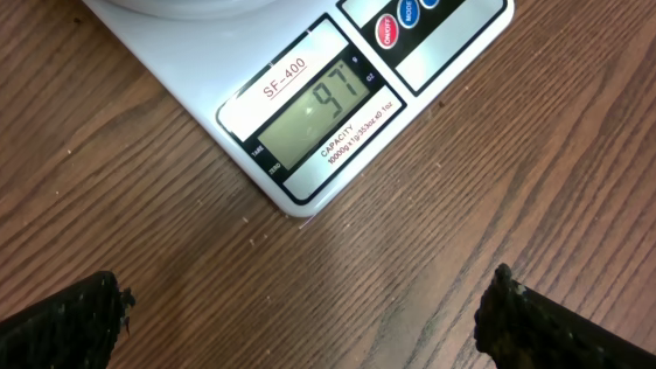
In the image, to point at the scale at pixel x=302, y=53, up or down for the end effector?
up
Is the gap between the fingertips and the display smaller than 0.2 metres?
yes
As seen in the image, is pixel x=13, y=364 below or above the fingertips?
below
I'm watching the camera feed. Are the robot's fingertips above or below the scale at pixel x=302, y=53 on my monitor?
below
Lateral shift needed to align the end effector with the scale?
left by 0.002 metres
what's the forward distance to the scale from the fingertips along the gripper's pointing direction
0.099 metres
